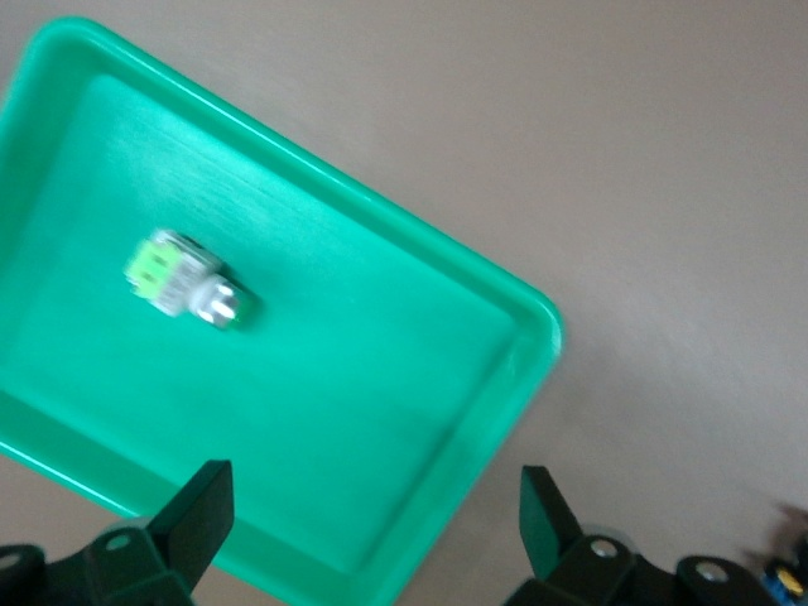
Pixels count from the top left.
How much should the hand move in the plane normal to the approach direction to point right at the green tray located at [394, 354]? Use mm.
right: 2 / up: 20
How far does the hand have to reach forward to get level with the green tray? Use mm.
148
